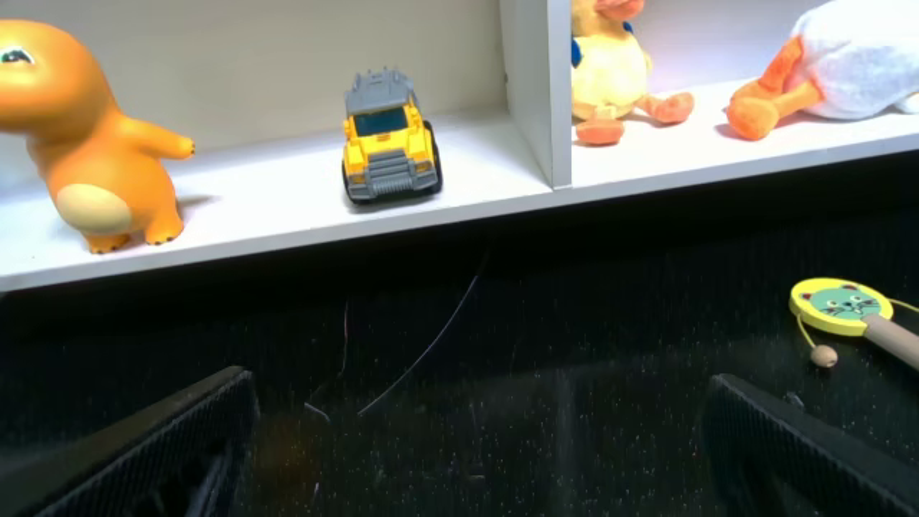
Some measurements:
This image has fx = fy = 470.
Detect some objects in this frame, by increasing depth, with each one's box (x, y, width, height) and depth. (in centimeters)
1. orange dinosaur toy: [0, 20, 195, 233], 27.6 cm
2. yellow toy truck: [342, 69, 100, 135], 28.1 cm
3. white plush toy: [728, 0, 191, 139], 28.6 cm
4. yellow rattle drum: [790, 277, 129, 94], 29.2 cm
5. white shelf: [570, 80, 349, 122], 30.7 cm
6. yellow plush duck: [572, 0, 122, 145], 33.5 cm
7. white shelf: [0, 113, 551, 179], 34.7 cm

